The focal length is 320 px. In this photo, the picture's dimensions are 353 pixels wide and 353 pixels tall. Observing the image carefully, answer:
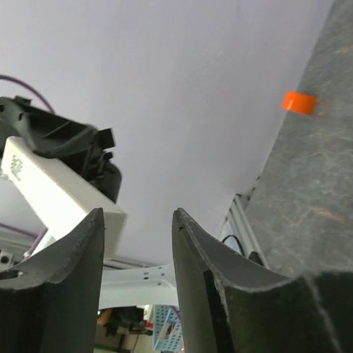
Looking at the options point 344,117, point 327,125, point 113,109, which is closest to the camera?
point 344,117

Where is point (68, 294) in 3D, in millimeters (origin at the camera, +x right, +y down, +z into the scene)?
(-24, 26, 68)

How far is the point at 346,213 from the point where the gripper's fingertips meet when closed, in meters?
0.375

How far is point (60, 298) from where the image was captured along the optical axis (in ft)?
0.202

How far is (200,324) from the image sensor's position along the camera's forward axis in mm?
75

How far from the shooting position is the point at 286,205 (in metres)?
0.589

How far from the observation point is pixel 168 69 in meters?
0.702

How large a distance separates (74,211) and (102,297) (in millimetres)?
413

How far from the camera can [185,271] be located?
0.328 feet

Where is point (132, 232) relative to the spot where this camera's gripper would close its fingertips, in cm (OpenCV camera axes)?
(-10.6, 13.8, 73.5)

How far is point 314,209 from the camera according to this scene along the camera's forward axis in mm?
503

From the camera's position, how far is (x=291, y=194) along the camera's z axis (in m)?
0.579

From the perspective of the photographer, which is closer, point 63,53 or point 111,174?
point 111,174

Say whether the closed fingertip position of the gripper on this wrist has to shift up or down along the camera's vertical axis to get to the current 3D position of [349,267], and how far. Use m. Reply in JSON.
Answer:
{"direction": "down", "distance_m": 0.094}

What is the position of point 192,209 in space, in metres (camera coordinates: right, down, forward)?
(0.040, 0.090, 0.862)

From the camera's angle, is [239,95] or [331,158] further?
[239,95]

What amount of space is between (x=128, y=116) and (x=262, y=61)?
31.9 centimetres

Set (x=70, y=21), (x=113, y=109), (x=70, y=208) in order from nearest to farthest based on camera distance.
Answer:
(x=70, y=208) < (x=70, y=21) < (x=113, y=109)

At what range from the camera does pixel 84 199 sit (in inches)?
6.95

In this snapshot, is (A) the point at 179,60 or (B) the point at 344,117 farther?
(A) the point at 179,60

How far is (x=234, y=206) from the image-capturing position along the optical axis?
0.832 meters

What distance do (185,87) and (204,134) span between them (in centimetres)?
12.1

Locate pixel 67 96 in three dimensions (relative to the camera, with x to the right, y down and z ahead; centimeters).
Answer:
(-25.2, -18.5, 71.3)

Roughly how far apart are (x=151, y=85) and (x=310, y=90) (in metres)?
0.323

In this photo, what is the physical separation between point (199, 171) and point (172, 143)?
0.102 meters

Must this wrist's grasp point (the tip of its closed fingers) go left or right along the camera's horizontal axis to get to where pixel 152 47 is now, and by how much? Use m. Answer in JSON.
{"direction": "left", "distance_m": 0.034}

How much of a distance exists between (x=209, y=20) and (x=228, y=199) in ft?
1.418
